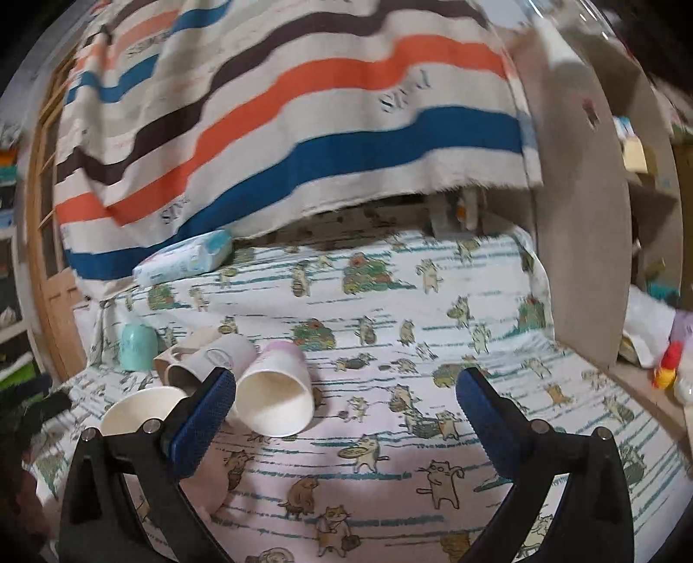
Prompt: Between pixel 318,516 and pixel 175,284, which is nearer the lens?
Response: pixel 318,516

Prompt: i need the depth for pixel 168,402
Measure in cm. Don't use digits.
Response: seventeen centimetres

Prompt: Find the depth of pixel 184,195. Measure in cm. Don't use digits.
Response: forty-seven centimetres

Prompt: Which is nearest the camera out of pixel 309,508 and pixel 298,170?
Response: pixel 309,508

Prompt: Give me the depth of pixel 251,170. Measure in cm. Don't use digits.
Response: forty-one centimetres

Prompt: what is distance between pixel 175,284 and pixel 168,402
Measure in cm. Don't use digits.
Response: thirty-three centimetres

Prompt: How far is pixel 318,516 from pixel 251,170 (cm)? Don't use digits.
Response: forty-eight centimetres

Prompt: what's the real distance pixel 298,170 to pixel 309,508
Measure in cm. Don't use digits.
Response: forty centimetres

